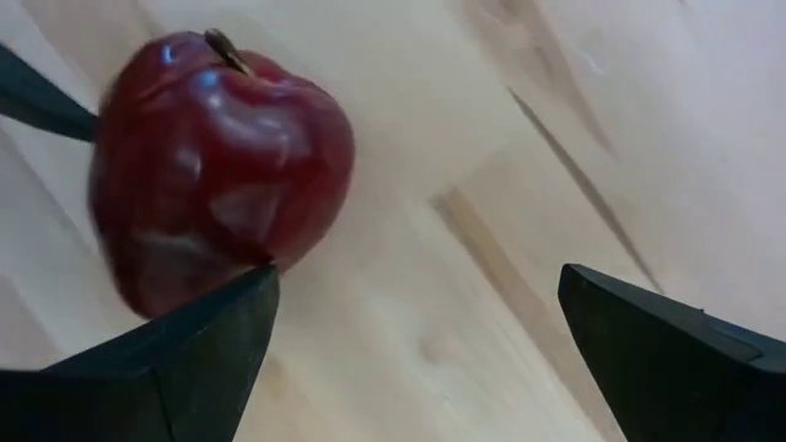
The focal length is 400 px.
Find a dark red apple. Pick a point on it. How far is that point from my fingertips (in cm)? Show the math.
Where the fingertips would meet: at (428, 289), depth ~ 10.9 cm
Dark red apple: at (225, 157), depth ~ 9.3 cm
Forward = object depth - fingertip depth = 9.3 - 10.9 = -1.6 cm
Right of the fingertips ~ -4.9 cm
Down from the fingertips ~ -3.3 cm
Total distance = sqrt(forward**2 + right**2 + down**2) = sqrt((-1.6)**2 + (-4.9)**2 + (-3.3)**2) = 6.1 cm
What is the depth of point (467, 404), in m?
0.153
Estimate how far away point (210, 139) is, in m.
0.093
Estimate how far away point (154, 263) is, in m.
0.104
